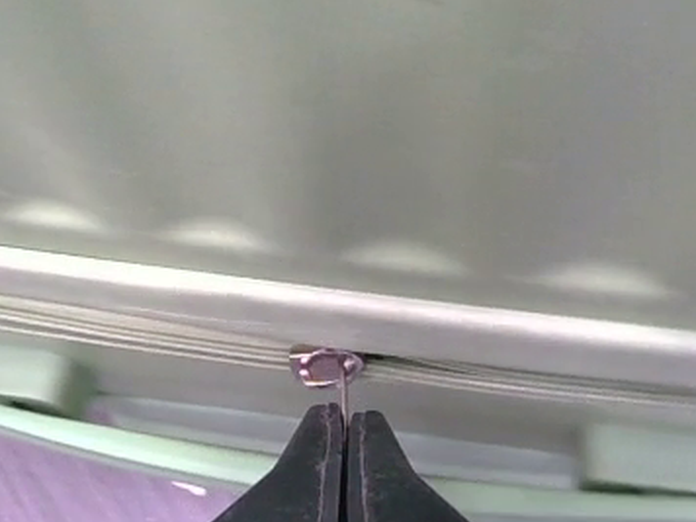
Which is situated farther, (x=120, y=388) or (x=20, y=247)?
(x=120, y=388)

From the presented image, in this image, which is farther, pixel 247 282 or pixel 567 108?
pixel 247 282

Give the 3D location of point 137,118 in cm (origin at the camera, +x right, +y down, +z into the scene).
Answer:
(-2.7, -1.8, 10.1)

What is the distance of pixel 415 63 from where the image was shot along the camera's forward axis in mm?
85

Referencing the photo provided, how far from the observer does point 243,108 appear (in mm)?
95

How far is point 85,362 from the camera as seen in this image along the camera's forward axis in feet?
0.625

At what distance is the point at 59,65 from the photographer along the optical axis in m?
0.097

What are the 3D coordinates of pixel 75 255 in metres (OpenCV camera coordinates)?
(-0.049, -0.001, 0.138)

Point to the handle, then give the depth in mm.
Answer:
[481, 499], 170 mm

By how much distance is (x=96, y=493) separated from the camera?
0.272 m

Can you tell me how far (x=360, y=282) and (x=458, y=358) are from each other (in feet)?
0.081

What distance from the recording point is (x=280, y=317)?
135 mm

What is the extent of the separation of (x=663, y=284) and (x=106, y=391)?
154 mm

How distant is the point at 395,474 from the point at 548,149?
47 mm

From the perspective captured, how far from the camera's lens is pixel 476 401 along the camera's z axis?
0.504ft

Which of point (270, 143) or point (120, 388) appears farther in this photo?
point (120, 388)

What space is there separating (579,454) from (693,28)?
12.5cm

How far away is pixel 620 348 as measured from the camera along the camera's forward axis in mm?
125
